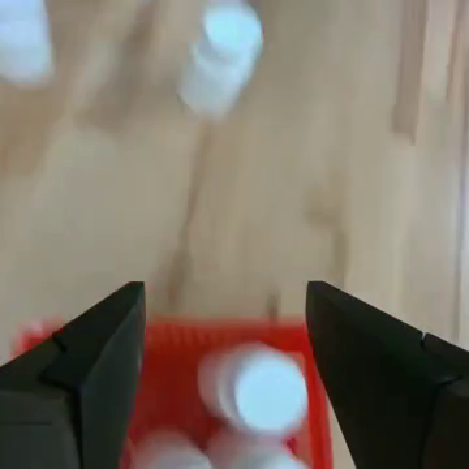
Which horizontal direction does the white-capped bottle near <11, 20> take toward the red basket near <179, 340> in this image, right or left?
Answer: right
Horizontally in the image, is the round cap near <269, 384> on the left or the right of the red basket near <179, 340>?
Answer: right
In the camera frame, which vertical direction should the end effector take to move away from the red basket near <179, 340>: up or down?
Answer: up
is the white-capped bottle down or up from the round cap near <269, 384> in the photo? one word answer
Answer: up
